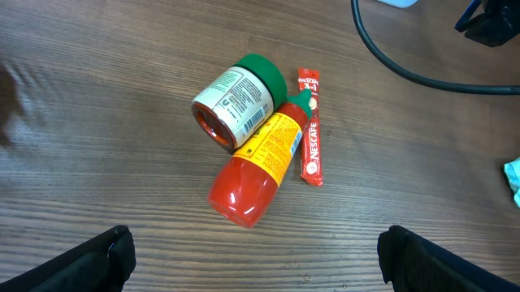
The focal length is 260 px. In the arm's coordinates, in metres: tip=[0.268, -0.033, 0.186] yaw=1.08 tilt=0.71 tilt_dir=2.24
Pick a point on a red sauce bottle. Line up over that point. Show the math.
Red sauce bottle: pixel (249, 178)
Where the gripper would land: (197, 210)
Error right in the image ≈ 0.039 m
Error up in the image ≈ 0.032 m
Image right, in the arm's axes = (cos(yaw), sin(yaw)) = (cos(1.08), sin(1.08)) = (0.471, 0.882)
Image up, in the arm's axes = (-sin(yaw), cos(yaw)) = (-0.882, 0.471)
Move = error right × image right + error up × image up = 0.039 × (0.471, 0.882) + 0.032 × (-0.882, 0.471) = (-0.010, 0.049) m
Goal = tip + move = (0.268, -0.033) + (-0.010, 0.049) = (0.258, 0.016) m
Distance to move = √((-0.010)² + 0.049²) = 0.050 m
Lined up before moving (within 0.02 m)? 0.050 ≥ 0.02, so no
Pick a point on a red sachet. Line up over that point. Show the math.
Red sachet: pixel (311, 174)
Where the gripper would land: (197, 210)
Error right in the image ≈ 0.133 m
Error up in the image ≈ 0.043 m
Image right, in the arm's axes = (cos(yaw), sin(yaw)) = (cos(1.08), sin(1.08)) = (0.471, 0.882)
Image up, in the arm's axes = (-sin(yaw), cos(yaw)) = (-0.882, 0.471)
Move = error right × image right + error up × image up = 0.133 × (0.471, 0.882) + 0.043 × (-0.882, 0.471) = (0.025, 0.138) m
Goal = tip + move = (0.268, -0.033) + (0.025, 0.138) = (0.293, 0.105) m
Distance to move = √(0.025² + 0.138²) = 0.140 m
Lined up before moving (within 0.02 m)? 0.140 ≥ 0.02, so no
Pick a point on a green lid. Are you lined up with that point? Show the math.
Green lid: pixel (253, 62)
Where the gripper would land: (197, 210)
Error right in the image ≈ 0.040 m
Error up in the image ≈ 0.148 m
Image right, in the arm's axes = (cos(yaw), sin(yaw)) = (cos(1.08), sin(1.08)) = (0.471, 0.882)
Image up, in the arm's axes = (-sin(yaw), cos(yaw)) = (-0.882, 0.471)
Move = error right × image right + error up × image up = 0.040 × (0.471, 0.882) + 0.148 × (-0.882, 0.471) = (-0.112, 0.105) m
Goal = tip + move = (0.268, -0.033) + (-0.112, 0.105) = (0.156, 0.072) m
Distance to move = √((-0.112)² + 0.105²) = 0.154 m
Lined up (within 0.02 m)? 0.154 ≥ 0.02, so no
